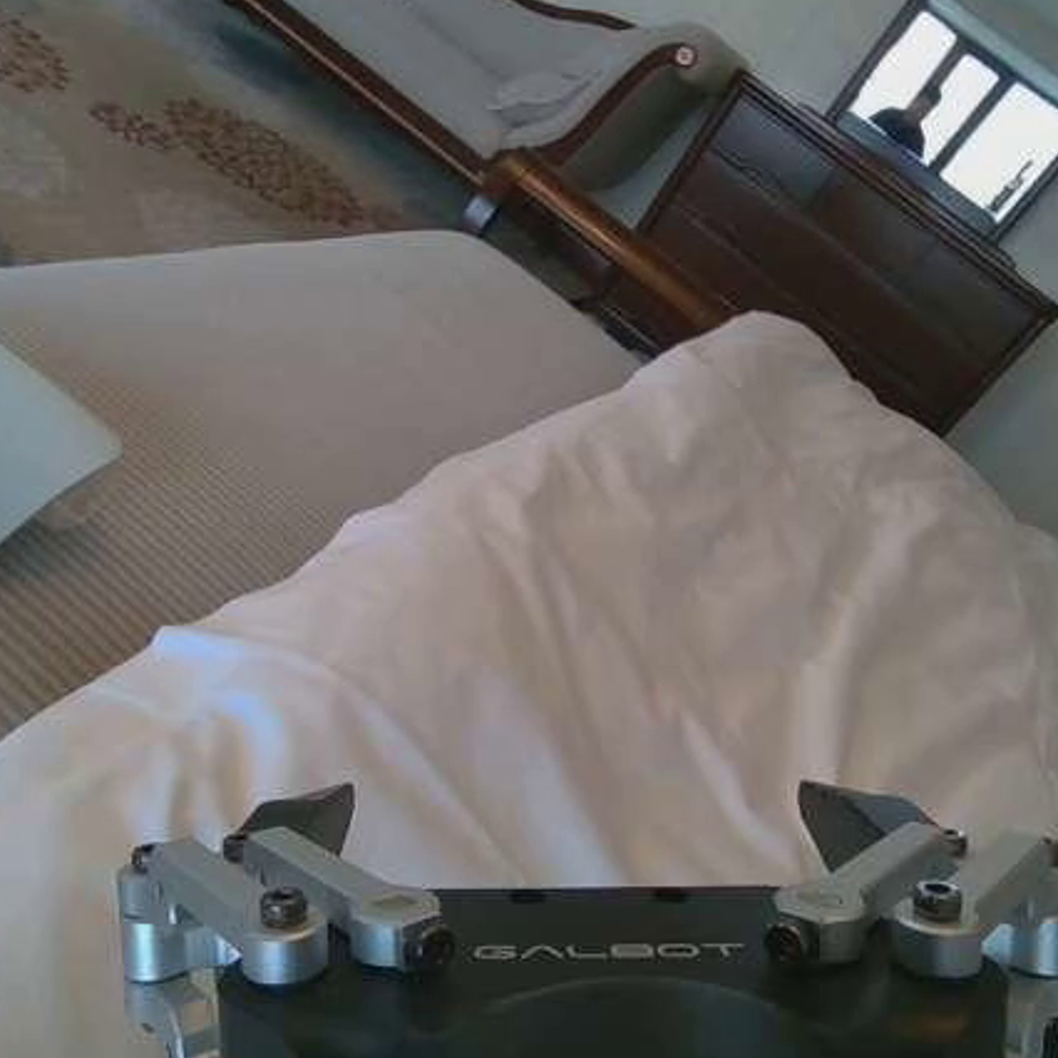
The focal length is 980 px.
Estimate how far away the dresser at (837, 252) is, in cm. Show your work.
Physical span ≈ 108.7 cm
Edges: (688, 153), (1006, 365)
Apparent span = √((1006 - 688)² + (365 - 153)²) = 382 px
Distance = focal length × physical span / apparent span = 980 × 108.7 / 382 = 278.9 cm
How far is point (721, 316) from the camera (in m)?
1.56
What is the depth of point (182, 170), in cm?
224.8
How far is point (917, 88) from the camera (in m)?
2.93
